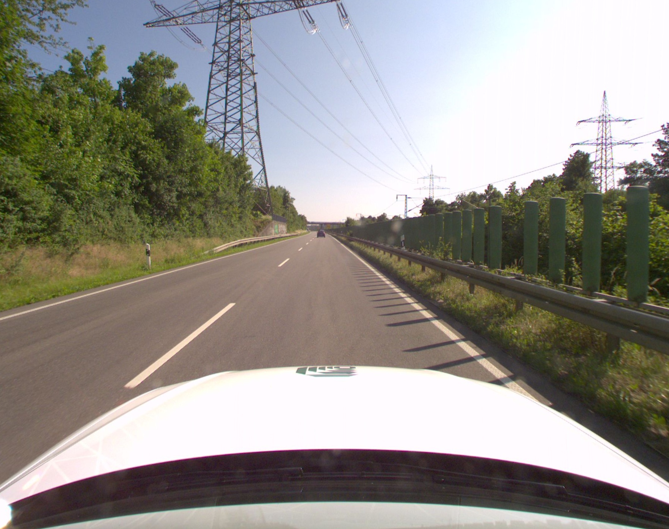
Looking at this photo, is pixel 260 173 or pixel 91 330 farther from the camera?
pixel 260 173

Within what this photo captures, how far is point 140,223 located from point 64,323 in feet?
51.7

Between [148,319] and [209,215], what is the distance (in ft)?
90.5

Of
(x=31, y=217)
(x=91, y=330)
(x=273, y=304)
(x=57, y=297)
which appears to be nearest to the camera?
(x=91, y=330)

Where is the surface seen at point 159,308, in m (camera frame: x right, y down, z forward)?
(-3.51, 0.85, 7.27)

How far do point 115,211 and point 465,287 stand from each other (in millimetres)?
16956

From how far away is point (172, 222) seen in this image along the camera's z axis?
24309 millimetres

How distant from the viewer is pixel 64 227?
43.1 feet

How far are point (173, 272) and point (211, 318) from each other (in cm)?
810

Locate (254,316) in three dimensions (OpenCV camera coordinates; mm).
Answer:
(-1455, 899, 6593)

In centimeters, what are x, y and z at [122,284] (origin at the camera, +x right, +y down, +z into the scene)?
(-616, 55, 1042)

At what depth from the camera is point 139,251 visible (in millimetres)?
15652

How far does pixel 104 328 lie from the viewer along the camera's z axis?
5783 millimetres

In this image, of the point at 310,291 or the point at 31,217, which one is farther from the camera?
the point at 31,217

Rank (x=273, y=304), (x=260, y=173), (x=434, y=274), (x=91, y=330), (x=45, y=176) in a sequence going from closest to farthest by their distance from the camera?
1. (x=91, y=330)
2. (x=273, y=304)
3. (x=434, y=274)
4. (x=45, y=176)
5. (x=260, y=173)

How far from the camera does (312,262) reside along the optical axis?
17074 millimetres

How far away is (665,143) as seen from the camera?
152 ft

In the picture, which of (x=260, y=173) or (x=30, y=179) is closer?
(x=30, y=179)

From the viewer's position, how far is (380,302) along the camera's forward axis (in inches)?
310

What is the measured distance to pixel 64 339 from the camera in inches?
205

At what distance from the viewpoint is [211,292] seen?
29.4 ft

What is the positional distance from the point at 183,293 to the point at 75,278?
5353 mm

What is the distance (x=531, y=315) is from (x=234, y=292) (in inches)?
249
